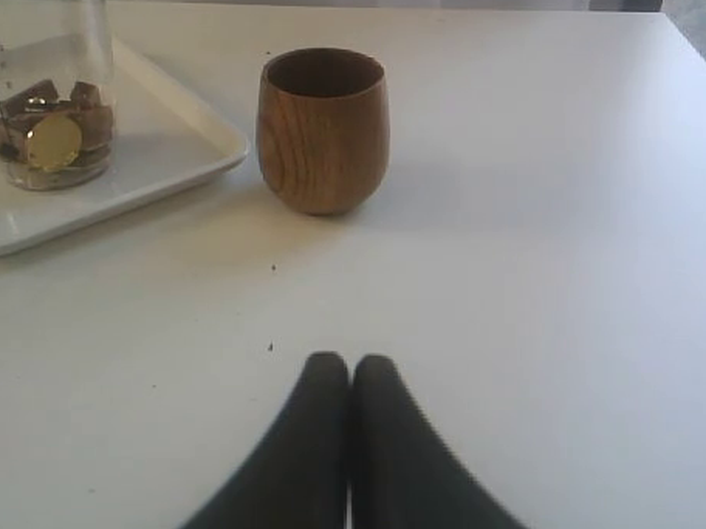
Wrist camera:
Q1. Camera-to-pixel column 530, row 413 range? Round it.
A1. around 0.35 m

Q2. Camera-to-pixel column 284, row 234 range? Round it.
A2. around 0.45 m

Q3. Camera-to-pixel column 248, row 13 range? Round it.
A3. around 0.74 m

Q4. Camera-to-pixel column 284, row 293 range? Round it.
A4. around 0.41 m

